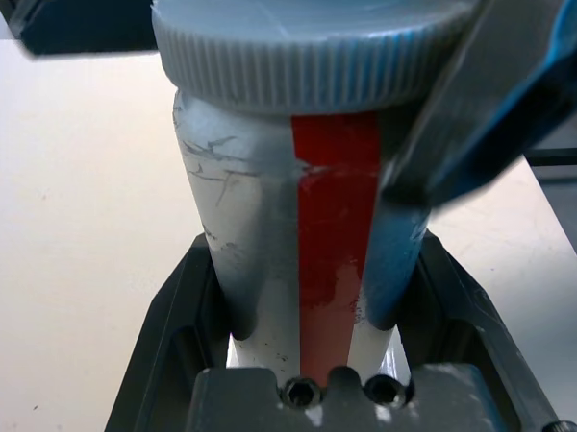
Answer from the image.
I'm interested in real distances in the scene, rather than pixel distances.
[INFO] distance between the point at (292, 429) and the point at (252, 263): 1.2 inches.
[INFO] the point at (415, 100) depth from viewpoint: 2.2 inches.
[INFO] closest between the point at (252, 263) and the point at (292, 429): The point at (292, 429).
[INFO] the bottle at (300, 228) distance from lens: 2.6 inches.
